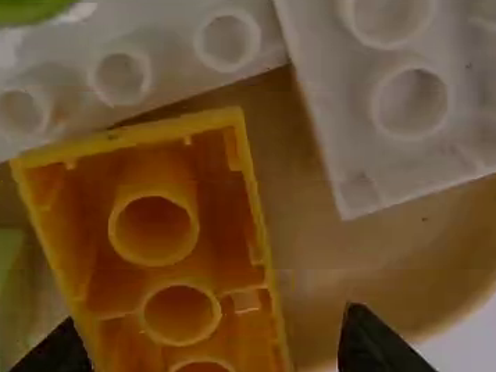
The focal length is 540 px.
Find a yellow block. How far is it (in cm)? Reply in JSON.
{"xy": [238, 344], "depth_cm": 9.4}
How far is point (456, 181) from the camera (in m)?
0.09
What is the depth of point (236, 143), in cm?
7.5
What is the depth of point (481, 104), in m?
0.09
